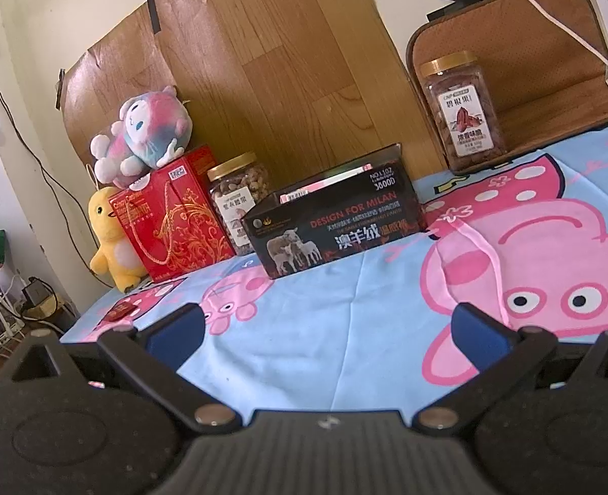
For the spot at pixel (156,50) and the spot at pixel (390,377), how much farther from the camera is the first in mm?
422

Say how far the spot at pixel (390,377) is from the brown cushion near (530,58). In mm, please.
570

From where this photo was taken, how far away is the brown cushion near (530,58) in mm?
489

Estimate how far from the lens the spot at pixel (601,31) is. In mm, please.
430

